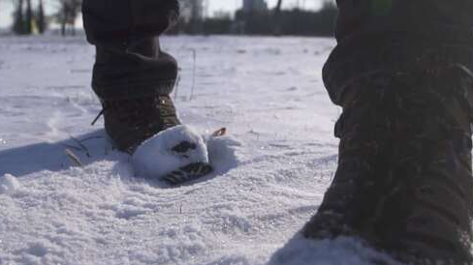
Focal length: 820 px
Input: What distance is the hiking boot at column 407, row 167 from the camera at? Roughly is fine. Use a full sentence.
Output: From the lens, the hiking boot at column 407, row 167 is about 64 centimetres away.
